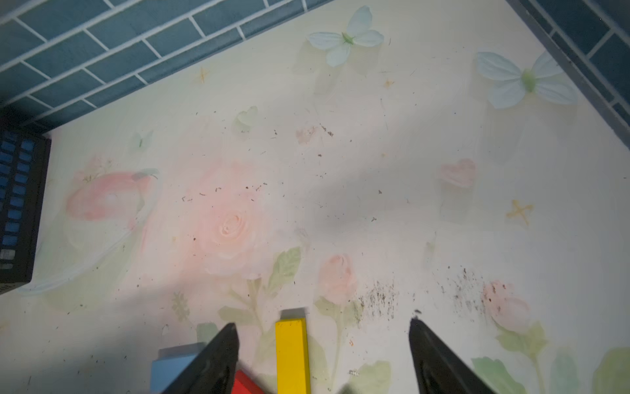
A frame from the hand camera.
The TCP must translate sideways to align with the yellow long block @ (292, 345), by 0.025m to the left.
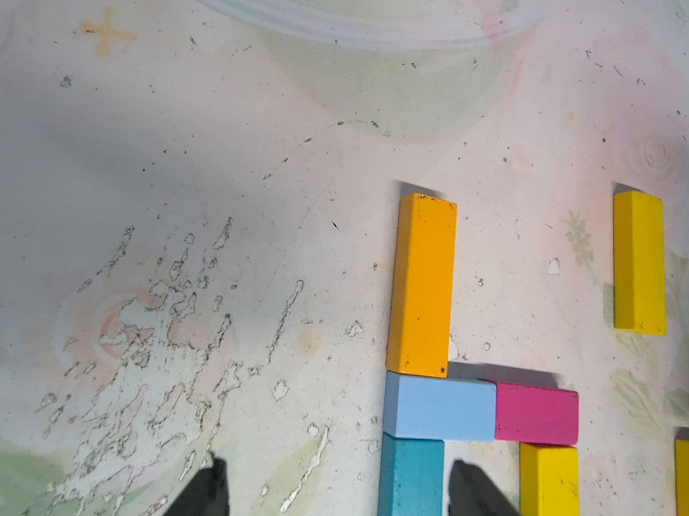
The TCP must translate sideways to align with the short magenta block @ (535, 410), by 0.109m to the right.
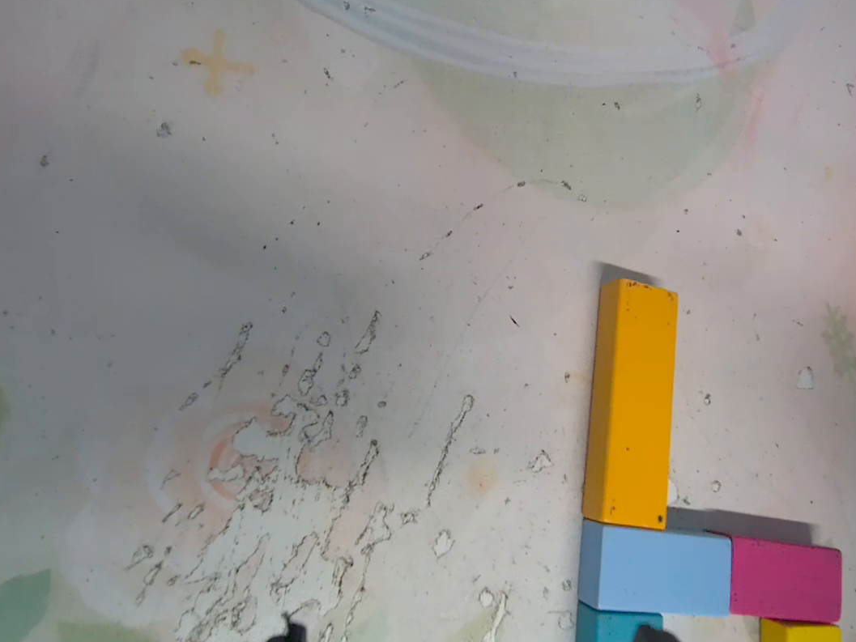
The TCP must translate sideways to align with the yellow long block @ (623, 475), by 0.057m to the right.
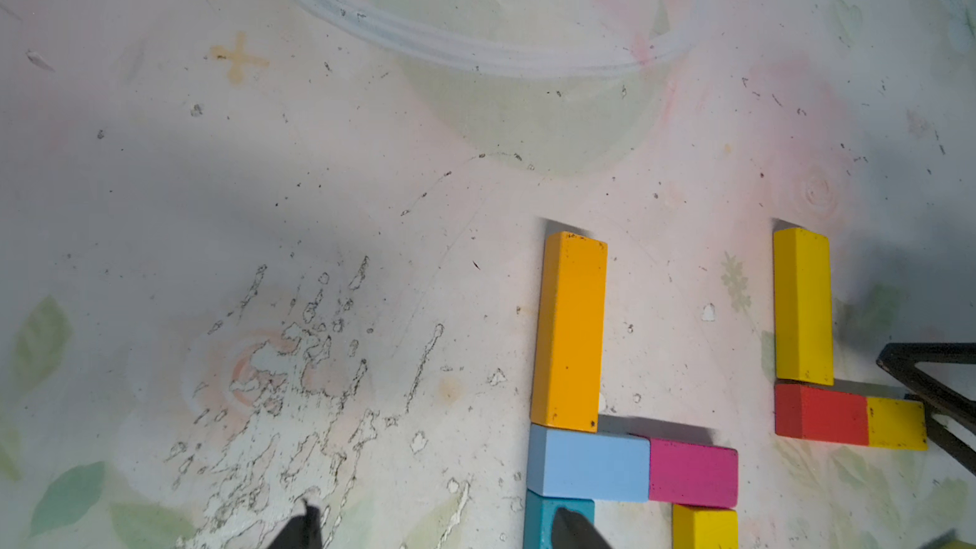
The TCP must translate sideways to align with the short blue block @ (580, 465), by 0.066m to the right.
